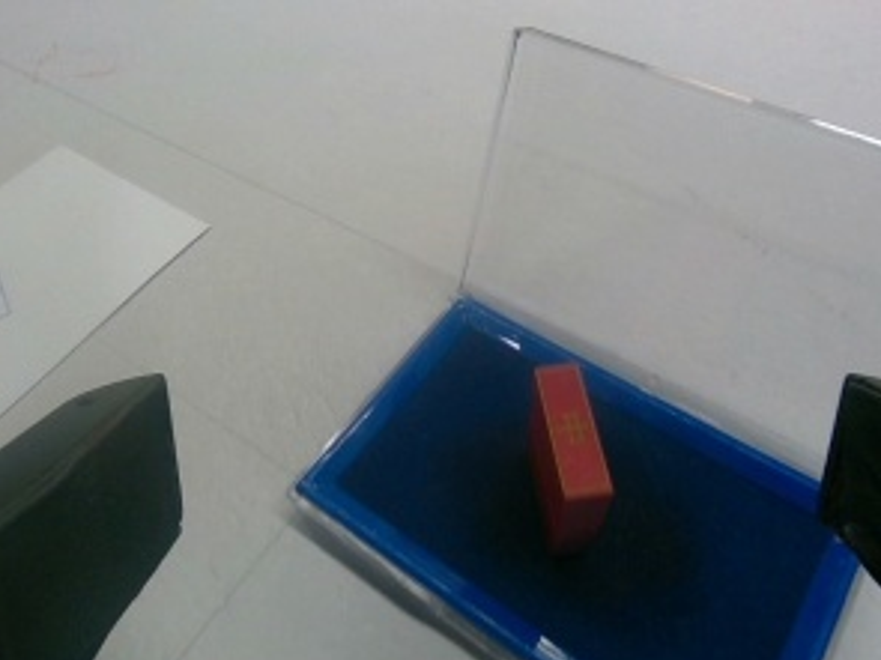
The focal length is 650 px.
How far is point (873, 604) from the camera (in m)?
0.172
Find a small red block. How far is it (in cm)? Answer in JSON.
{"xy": [568, 458], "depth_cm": 13.6}
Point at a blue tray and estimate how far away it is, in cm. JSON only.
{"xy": [673, 622], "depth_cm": 15.8}
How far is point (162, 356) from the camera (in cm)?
23.3
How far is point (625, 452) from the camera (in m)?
0.184
